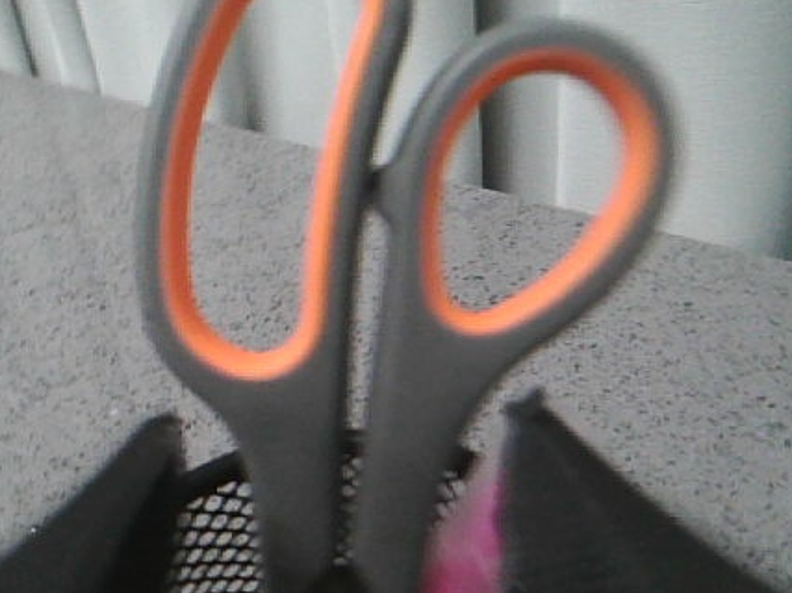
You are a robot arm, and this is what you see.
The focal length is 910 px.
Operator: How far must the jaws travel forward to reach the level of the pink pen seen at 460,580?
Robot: about 2 centimeters
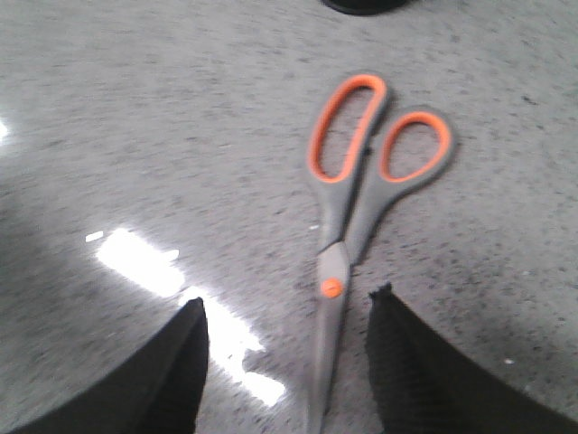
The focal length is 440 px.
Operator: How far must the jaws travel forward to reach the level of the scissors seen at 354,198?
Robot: about 13 centimeters
